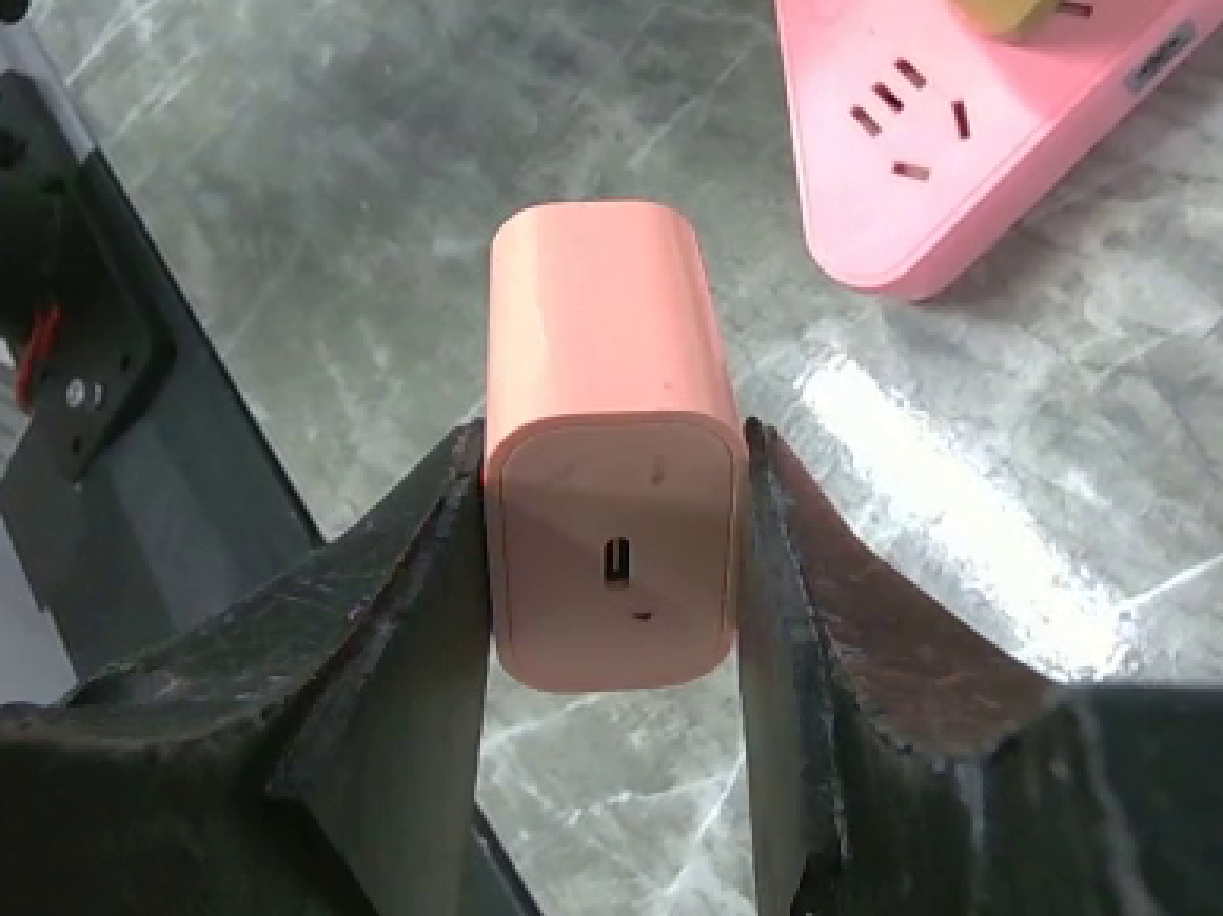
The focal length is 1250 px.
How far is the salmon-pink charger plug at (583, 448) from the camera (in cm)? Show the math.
Real size ~ 2.6 cm
Opposite edges: (485, 448), (744, 448)
Apparent size = 744 - 485 = 259 px
Depth = focal length * real size / apparent size = 1250 * 2.6 / 259 = 12.5 cm
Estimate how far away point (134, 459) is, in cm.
43.8
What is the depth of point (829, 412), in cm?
28.0
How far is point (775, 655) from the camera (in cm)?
8.2
